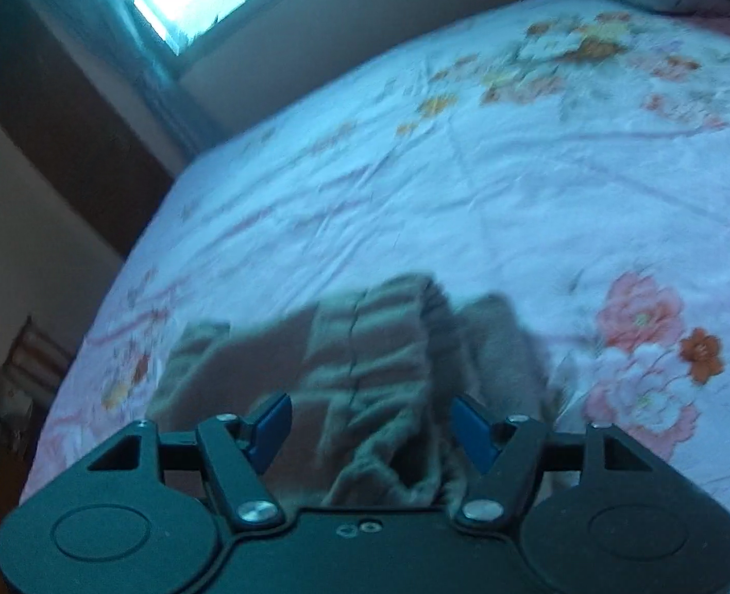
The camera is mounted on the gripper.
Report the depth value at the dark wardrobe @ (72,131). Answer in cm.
155 centimeters

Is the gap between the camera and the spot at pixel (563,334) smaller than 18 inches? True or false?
True

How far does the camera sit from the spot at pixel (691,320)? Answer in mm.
159 millimeters

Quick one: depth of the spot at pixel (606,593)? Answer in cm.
3 centimeters

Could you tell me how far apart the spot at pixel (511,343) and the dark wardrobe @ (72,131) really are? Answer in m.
2.40 meters

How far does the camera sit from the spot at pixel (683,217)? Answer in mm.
199 millimeters

